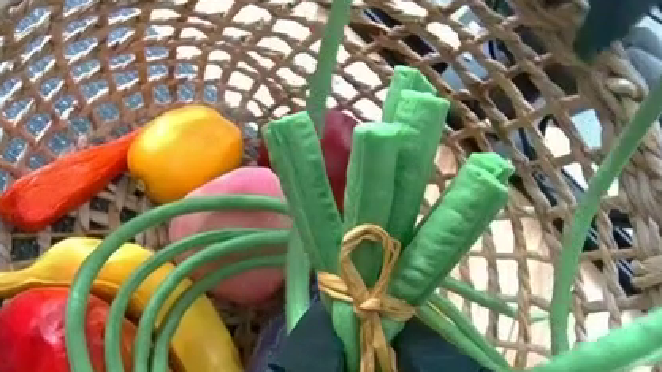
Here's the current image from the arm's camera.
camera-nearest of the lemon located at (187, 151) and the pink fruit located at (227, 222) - The pink fruit.
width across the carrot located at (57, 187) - 2.6 cm.
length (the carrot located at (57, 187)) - 7.5 cm.
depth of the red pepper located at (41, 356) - 20.5 cm.
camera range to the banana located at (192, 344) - 23.5 cm.
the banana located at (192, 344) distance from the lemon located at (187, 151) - 11.5 cm.
